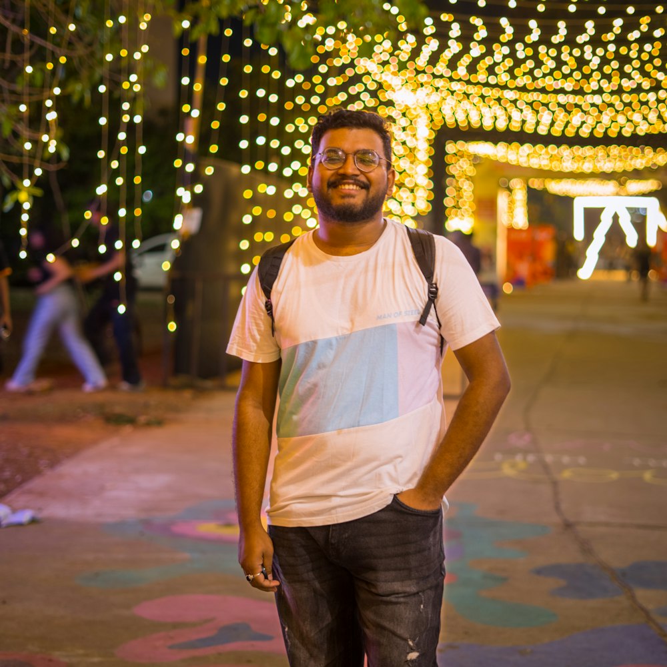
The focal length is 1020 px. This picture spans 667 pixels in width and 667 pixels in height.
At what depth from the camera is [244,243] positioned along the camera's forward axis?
11867 millimetres

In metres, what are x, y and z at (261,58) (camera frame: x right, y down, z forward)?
(-1.75, -6.70, 24.75)

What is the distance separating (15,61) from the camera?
7.89 metres

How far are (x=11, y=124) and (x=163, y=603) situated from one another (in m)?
3.16

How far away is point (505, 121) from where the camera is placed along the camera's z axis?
1814 centimetres

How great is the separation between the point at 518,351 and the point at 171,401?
6791mm

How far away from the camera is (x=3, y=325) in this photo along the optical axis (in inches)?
307

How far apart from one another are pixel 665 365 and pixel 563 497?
760 centimetres

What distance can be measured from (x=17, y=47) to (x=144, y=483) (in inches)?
167

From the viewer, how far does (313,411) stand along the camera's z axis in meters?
2.61

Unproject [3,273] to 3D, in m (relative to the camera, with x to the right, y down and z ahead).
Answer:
(-2.55, -0.46, 7.86)

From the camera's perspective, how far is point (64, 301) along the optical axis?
1040 cm

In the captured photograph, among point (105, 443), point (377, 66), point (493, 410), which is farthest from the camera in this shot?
point (377, 66)

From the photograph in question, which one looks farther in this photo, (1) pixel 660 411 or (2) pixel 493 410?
(1) pixel 660 411

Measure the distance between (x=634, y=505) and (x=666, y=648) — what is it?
2.37 meters

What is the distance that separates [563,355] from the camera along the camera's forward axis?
14773 millimetres

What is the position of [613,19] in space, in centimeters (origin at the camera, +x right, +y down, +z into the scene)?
(287, -321, 1038)

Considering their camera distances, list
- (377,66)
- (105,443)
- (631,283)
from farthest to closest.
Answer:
1. (631,283)
2. (377,66)
3. (105,443)

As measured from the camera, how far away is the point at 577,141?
39.9 ft

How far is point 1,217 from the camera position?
26.6 m

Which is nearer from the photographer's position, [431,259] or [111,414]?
[431,259]

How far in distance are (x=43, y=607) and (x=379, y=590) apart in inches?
94.4

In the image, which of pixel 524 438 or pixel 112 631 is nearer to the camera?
pixel 112 631
